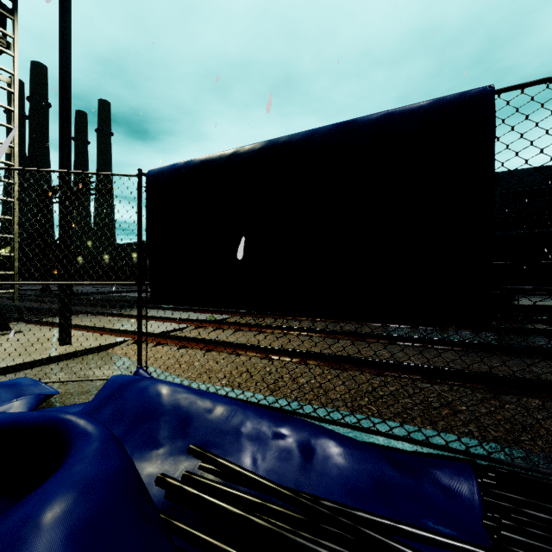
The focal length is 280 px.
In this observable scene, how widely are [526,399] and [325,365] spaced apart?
98.8 inches

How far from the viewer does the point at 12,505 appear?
1.87 m

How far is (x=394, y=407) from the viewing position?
3316 mm

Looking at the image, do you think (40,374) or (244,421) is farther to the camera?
(40,374)

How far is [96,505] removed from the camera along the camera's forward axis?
1.33 meters

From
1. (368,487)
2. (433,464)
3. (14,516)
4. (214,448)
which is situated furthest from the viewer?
(214,448)

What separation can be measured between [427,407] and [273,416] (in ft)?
6.38

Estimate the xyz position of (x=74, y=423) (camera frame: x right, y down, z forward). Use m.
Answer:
(-1.44, 1.05, 1.97)

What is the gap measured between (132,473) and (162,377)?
10.1 ft

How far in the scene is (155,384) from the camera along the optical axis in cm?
304

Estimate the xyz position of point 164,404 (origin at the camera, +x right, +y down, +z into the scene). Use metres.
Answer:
(-1.13, 1.29, 2.79)

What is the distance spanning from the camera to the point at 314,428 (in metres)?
2.48

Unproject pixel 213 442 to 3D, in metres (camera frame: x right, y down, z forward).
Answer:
(-0.55, 1.46, 2.43)

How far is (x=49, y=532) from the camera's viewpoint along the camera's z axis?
46.3 inches

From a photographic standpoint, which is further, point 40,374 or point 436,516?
point 40,374

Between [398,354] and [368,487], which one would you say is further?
[398,354]

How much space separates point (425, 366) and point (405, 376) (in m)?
0.31

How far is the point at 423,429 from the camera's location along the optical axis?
3010 mm

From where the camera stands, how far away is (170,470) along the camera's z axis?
2.25 m

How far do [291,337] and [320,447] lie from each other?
4.55 meters

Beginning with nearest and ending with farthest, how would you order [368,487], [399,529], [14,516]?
[14,516] → [399,529] → [368,487]

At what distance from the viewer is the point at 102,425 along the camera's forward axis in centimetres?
198

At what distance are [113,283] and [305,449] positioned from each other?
340 centimetres
